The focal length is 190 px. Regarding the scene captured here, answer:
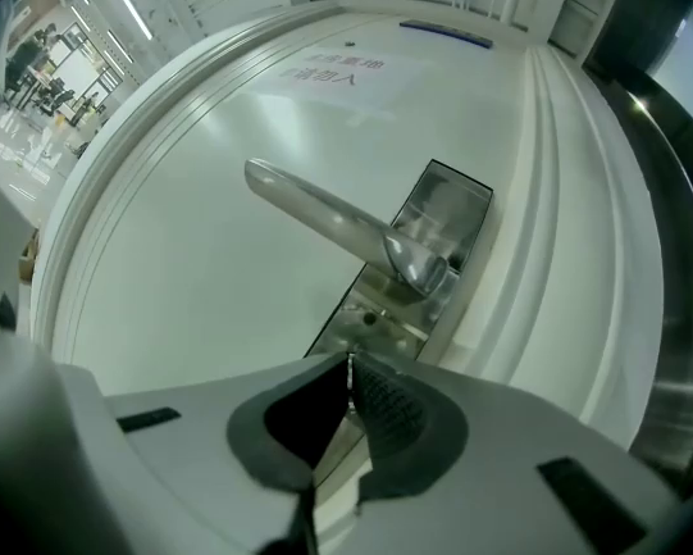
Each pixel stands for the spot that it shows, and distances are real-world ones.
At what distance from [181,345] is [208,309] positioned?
5.1 cm

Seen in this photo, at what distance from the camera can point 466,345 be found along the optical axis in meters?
0.11

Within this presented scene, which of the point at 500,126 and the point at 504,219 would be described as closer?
the point at 504,219

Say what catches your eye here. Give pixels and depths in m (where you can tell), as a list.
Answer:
- key [350,368]
- lever handle [327,219]: 0.095 m
- lock plate [384,314]: 0.130 m

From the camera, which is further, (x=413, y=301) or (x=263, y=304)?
(x=263, y=304)

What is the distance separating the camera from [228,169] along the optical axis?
19.9 cm

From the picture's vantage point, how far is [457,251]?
134mm

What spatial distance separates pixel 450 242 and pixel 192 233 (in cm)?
25.9

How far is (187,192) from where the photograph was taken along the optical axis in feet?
0.66

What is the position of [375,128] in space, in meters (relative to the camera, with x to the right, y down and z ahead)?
(0.033, -0.170, 0.183)

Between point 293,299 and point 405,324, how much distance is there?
3.38 inches

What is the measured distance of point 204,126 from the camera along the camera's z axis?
0.24 m

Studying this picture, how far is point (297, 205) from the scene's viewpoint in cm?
9.9

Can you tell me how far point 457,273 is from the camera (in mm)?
130

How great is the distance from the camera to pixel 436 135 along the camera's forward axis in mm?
172

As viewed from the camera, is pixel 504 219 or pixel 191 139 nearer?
pixel 504 219

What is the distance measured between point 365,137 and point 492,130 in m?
0.17

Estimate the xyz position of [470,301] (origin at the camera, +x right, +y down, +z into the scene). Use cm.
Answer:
(9.1, 1.9, 12.7)
